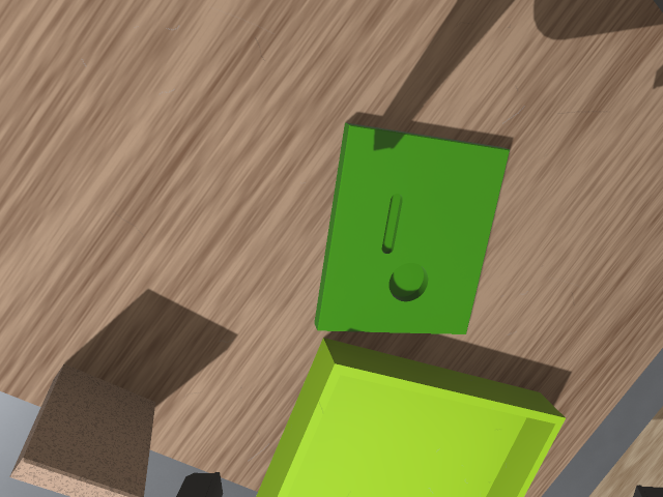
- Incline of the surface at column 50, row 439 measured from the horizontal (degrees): 90°
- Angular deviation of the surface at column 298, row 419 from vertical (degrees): 0°
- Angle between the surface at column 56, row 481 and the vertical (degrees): 90°
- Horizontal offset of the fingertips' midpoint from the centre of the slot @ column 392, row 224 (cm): 4.2 centimetres
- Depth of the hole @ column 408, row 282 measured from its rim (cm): 0.6 centimetres
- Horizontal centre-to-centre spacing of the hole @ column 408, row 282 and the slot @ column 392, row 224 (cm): 3.0 centimetres
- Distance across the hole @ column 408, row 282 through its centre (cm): 2.0 centimetres
